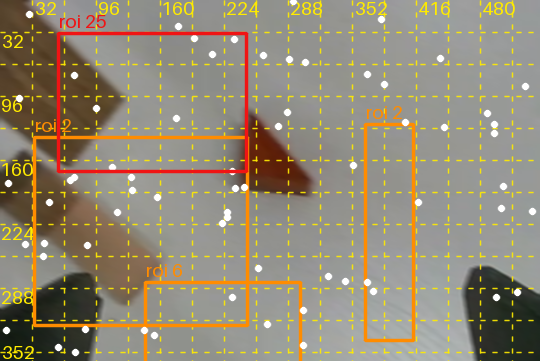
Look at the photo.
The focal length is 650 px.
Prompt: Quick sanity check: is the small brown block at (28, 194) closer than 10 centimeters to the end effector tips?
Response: no

